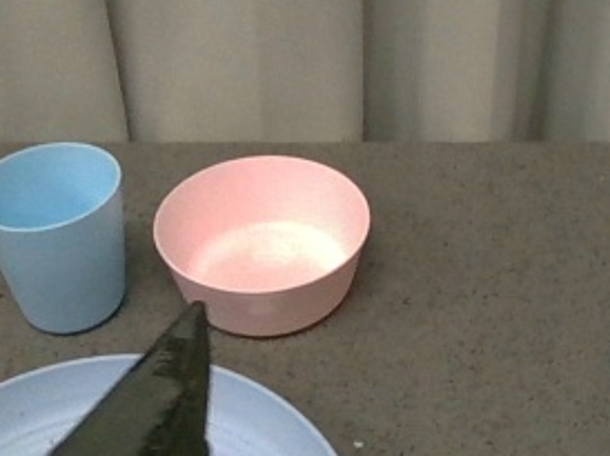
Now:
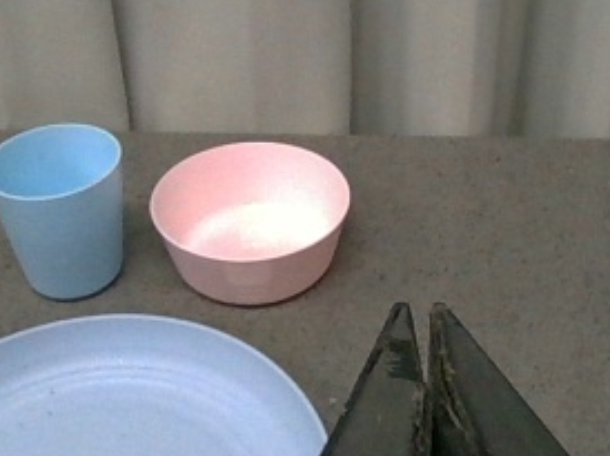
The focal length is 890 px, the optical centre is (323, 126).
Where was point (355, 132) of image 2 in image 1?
[368, 139]
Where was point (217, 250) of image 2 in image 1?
[226, 277]
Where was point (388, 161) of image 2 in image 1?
[405, 170]
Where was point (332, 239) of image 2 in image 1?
[352, 262]
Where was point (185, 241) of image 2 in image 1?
[192, 268]
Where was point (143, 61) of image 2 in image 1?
[141, 67]
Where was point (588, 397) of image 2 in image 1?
out of view
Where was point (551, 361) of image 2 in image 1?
[593, 395]
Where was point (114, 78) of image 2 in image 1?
[111, 87]
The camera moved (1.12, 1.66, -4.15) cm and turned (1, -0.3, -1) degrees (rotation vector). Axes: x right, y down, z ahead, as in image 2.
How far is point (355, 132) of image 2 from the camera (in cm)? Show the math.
Same point in image 1: (368, 139)
Lens distortion: small
With the camera's turn undone = (368, 139) rotated by (-1, 0.3, 1) degrees = (372, 155)
Shift in y = 155 - 132 = 23 px
Pixels from centre = 155 - 126 = 29 px
Depth = (focal length · move down - pixels from centre · move ahead) / shift = (890 · 1.66 - 29 · (-4.15)) / 23 = (1477.4 - (-120.35)) / 23 = 1597.75 / 23 = 69.5 cm
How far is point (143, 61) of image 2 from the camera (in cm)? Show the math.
Same point in image 1: (141, 67)
Lens distortion: small
With the camera's turn undone = (141, 67) rotated by (-1, 0.3, 1) degrees = (147, 80)
Shift in y = 80 - 61 = 19 px
Pixels from centre = 80 - 126 = -46 px
Depth = (focal length · move down - pixels from centre · move ahead) / shift = (890 · 1.66 - (-46) · (-4.15)) / 19 = (1477.4 - 190.9) / 19 = 1286.5 / 19 = 67.7 cm
